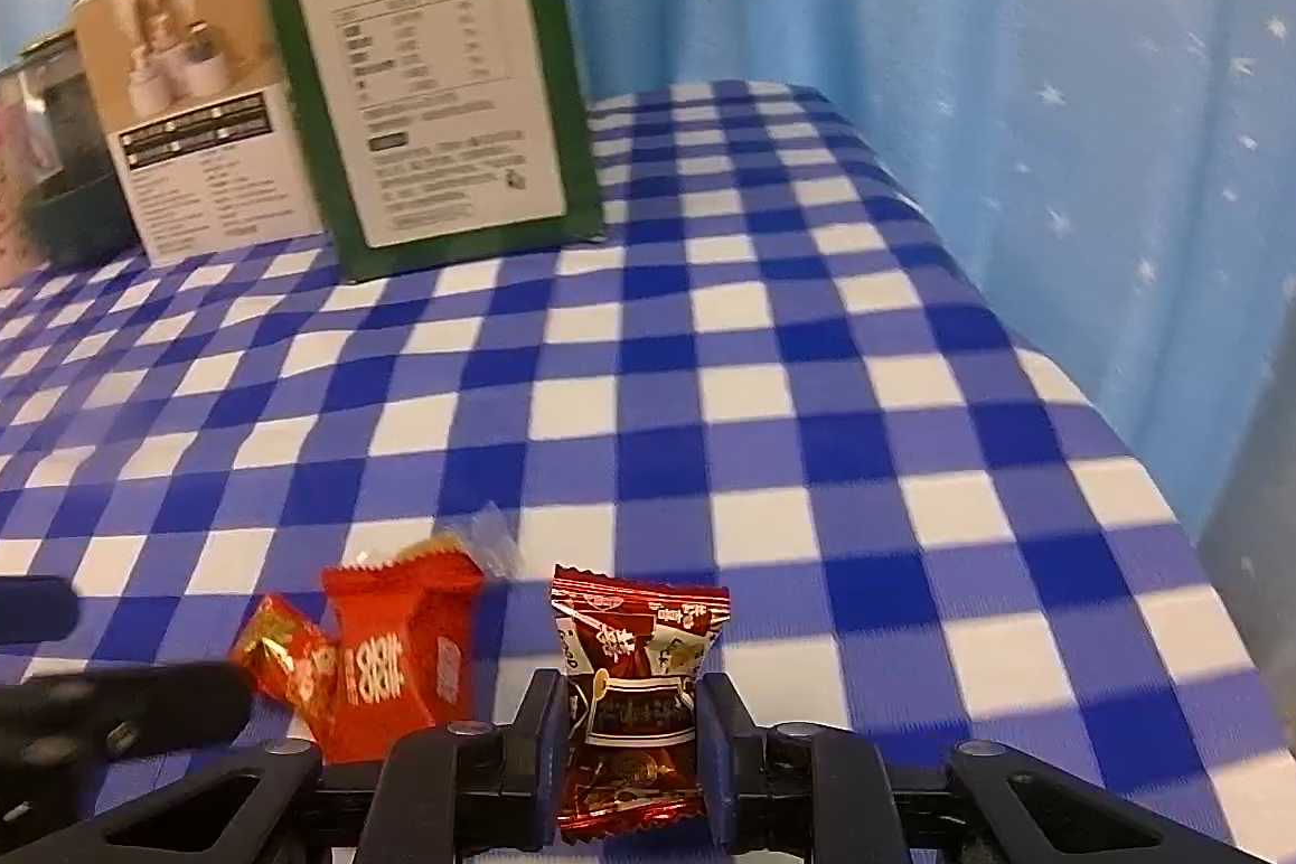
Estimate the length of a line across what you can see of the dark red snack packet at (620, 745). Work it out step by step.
Physical size ≈ 4.4 cm
Endpoints: (609, 837), (642, 582)
Size in pixels = sqrt((642 - 609)^2 + (837 - 582)^2) = 257 px
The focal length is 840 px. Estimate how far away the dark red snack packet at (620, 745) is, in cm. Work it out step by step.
Distance = focal length * physical size / size in pixels = 840 * 4.4 / 257 = 14.4 cm
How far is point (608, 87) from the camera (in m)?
0.61
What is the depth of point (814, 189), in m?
0.40
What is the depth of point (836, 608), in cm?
20.9
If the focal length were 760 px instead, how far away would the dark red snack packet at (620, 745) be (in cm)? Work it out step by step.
Distance = focal length * physical size / size in pixels = 760 * 4.4 / 257 = 13.0 cm
